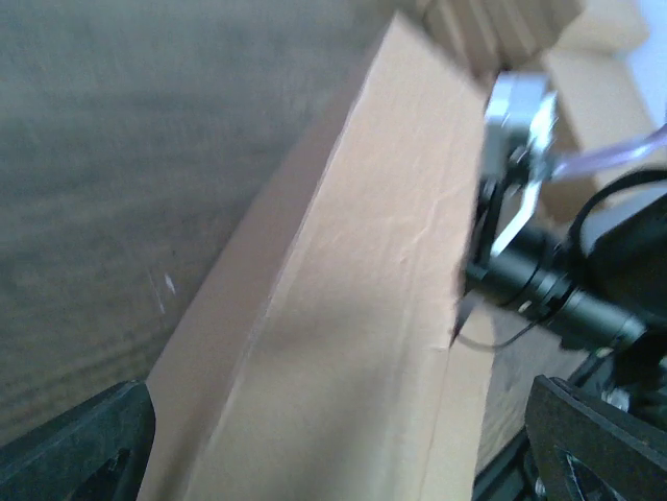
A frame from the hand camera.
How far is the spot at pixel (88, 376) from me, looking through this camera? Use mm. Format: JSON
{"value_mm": 242}
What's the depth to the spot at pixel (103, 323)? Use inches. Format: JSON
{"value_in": 10.0}
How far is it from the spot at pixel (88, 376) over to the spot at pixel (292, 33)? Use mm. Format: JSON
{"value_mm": 361}
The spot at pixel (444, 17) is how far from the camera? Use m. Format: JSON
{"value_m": 0.541}
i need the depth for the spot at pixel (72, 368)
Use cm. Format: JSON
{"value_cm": 23.8}
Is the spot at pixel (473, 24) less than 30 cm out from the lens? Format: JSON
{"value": false}
